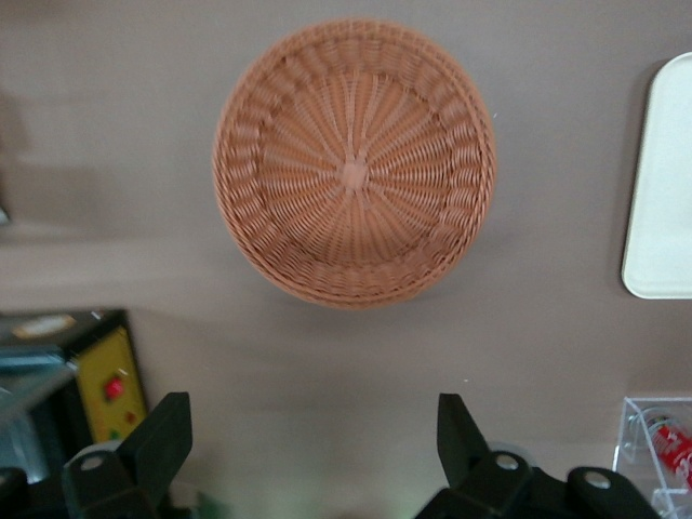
Question: For the fingertips to meet the basket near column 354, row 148, what sideways, vertical and forward/back shift is required (cm)?
Answer: right 2; up 13; forward 33

